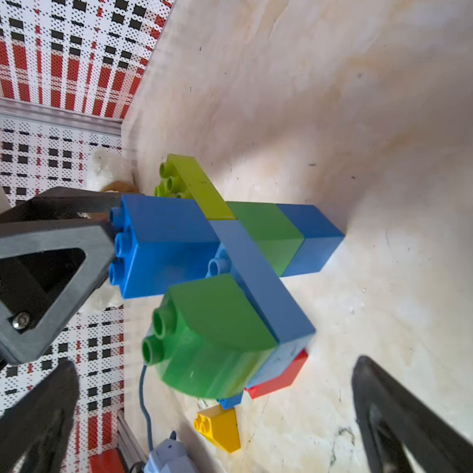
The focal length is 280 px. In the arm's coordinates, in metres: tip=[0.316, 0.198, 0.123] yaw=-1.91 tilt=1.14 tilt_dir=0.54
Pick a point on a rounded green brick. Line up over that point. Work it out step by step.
Rounded green brick: at (209, 334)
Where the gripper would land: (211, 379)
Error right in the picture ~ 0.009 m
Error up in the picture ~ 0.016 m
Picture right, in the arm's axes = (cos(yaw), sin(yaw)) = (cos(-1.91), sin(-1.91)) = (-0.333, -0.943)
Picture up, in the arm's axes = (-sin(yaw), cos(yaw)) = (0.943, -0.333)
Move = error right * picture right + error up * picture up = 0.009 * (-0.333, -0.943) + 0.016 * (0.943, -0.333) = (0.012, -0.014) m
New position = tip + move = (0.316, 0.198) + (0.012, -0.014) = (0.328, 0.184) m
Length of the move = sqrt(0.012**2 + (-0.014)**2) = 0.018 m
Lined up already (within 0.02 m)? 0.018 < 0.02, so yes
